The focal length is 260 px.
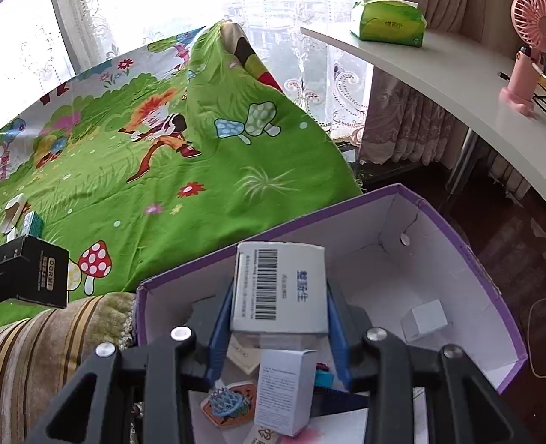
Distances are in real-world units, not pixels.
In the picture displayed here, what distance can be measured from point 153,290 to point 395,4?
0.586 meters

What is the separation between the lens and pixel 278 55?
0.647 metres

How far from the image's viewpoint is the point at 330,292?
0.104m

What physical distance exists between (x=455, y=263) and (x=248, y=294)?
0.234 meters

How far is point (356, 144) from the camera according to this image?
99.0 cm

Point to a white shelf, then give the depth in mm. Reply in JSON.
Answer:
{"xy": [490, 90], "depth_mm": 255}

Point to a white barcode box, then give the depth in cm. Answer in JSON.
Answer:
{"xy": [279, 287], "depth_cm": 10.4}

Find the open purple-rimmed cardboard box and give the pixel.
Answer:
(468, 244)

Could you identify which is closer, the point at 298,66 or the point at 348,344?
the point at 348,344

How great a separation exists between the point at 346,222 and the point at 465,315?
0.176 meters

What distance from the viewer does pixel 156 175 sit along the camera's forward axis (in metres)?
0.340

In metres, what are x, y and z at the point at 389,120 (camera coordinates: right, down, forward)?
(0.432, -0.374, 0.857)

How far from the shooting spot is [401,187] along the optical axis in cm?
26.2

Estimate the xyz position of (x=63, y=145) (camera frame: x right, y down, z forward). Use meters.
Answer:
(-0.514, -0.182, 0.471)

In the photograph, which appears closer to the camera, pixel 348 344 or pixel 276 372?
pixel 348 344

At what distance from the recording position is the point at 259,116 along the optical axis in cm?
34.3

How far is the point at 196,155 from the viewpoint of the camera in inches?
13.87

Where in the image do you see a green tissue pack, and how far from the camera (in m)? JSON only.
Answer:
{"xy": [390, 23], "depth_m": 0.341}

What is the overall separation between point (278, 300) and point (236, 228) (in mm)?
163

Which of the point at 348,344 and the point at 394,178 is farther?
the point at 394,178

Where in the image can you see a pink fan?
[531, 47]

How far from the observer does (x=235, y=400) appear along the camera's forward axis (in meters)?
0.205
